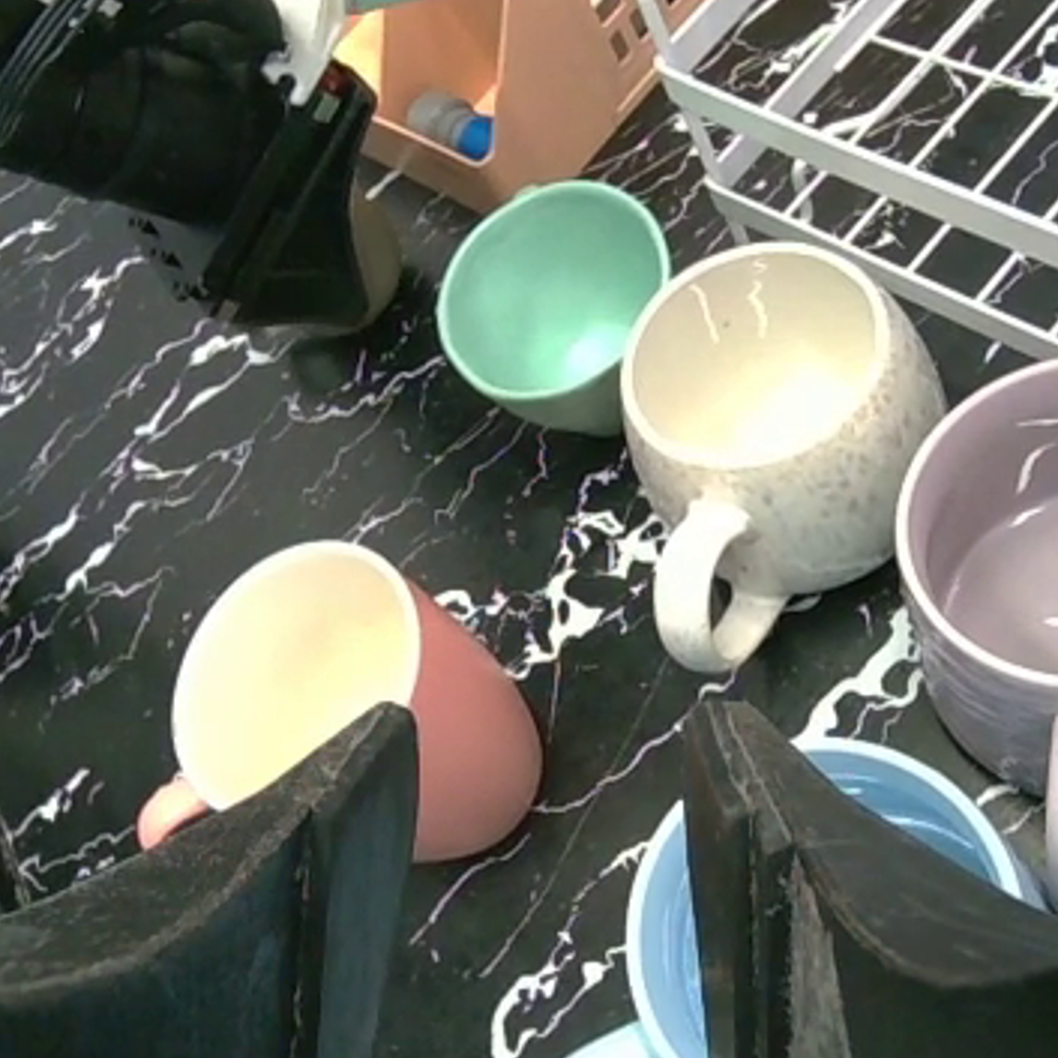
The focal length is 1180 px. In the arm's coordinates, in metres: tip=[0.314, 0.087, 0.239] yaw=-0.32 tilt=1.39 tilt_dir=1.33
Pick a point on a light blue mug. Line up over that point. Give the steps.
Light blue mug: at (666, 978)
Going straight down, the gripper lands at: (871, 997)
Error right in the picture: about -0.035 m
Error up in the picture: about -0.004 m
Picture right, in the arm's axes = (cos(yaw), sin(yaw)) = (cos(-0.32), sin(-0.32)) = (0.949, -0.315)
Picture up, in the arm's axes = (-sin(yaw), cos(yaw)) = (0.315, 0.949)
Move = error right * picture right + error up * picture up = -0.035 * (0.949, -0.315) + (-0.004) * (0.315, 0.949) = (-0.034, 0.007) m
New position = tip + move = (0.314, 0.087) + (-0.034, 0.007) = (0.280, 0.094) m
Distance to move = sqrt((-0.034)^2 + 0.007^2) = 0.035 m
Lined up before moving (within 0.02 m)? 0.035 >= 0.02, so no
